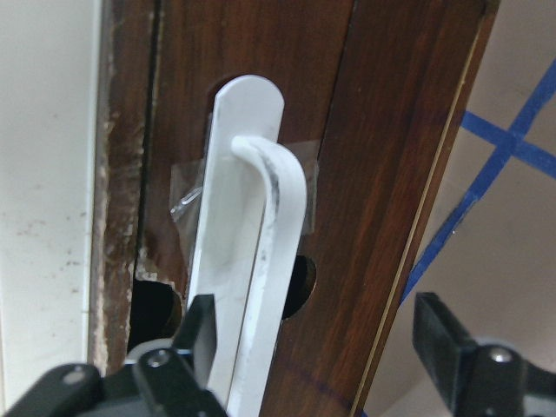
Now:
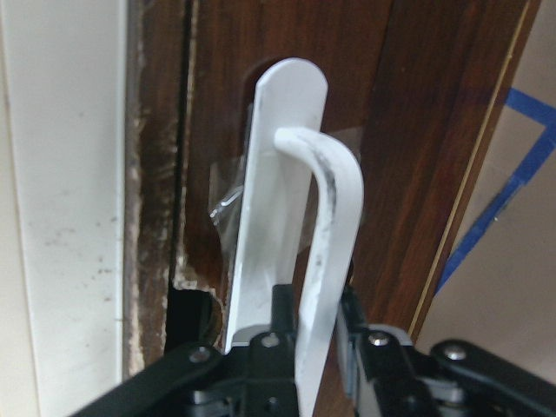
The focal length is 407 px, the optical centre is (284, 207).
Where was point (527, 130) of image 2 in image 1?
[480, 150]
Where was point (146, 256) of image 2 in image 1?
[112, 250]
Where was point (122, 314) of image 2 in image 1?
[88, 305]
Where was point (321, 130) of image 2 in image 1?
[278, 141]
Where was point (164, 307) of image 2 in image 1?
[129, 300]
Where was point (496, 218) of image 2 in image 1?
[454, 231]
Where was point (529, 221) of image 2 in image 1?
[483, 235]
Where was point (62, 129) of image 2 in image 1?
[37, 128]
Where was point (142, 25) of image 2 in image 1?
[112, 40]
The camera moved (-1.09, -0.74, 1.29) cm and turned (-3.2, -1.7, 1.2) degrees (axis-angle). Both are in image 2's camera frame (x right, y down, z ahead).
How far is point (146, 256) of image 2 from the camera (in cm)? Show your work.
Match in image 1: (112, 250)
Lens distortion: small
Corrected for the turn = (112, 250) rotated by (3.2, 1.7, -1.2) degrees = (127, 230)
Shift in y = 230 - 256 = -26 px
Pixels from centre = 230 - 207 = 23 px
Depth = (focal length × move down - pixels from centre × move ahead) / shift = (407 × (-0.74) - 23 × 1.29) / (-26) = (-301.18 - 29.67) / (-26) = -330.85 / (-26) = 12.7 cm
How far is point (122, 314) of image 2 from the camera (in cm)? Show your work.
Match in image 1: (88, 305)
Lens distortion: small
Corrected for the turn = (88, 305) rotated by (3.2, 1.7, -1.2) degrees = (107, 284)
Shift in y = 284 - 314 = -30 px
Pixels from centre = 284 - 207 = 77 px
Depth = (focal length × move down - pixels from centre × move ahead) / shift = (407 × (-0.74) - 77 × 1.29) / (-30) = (-301.18 - 99.33) / (-30) = -400.51 / (-30) = 13.4 cm
